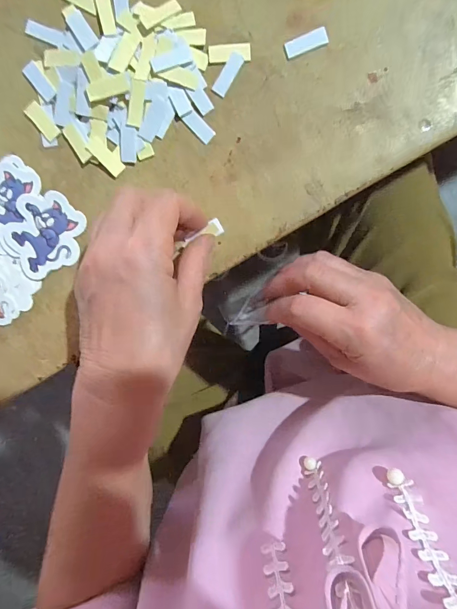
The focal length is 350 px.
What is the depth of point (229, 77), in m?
0.234
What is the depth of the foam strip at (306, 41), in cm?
23.1
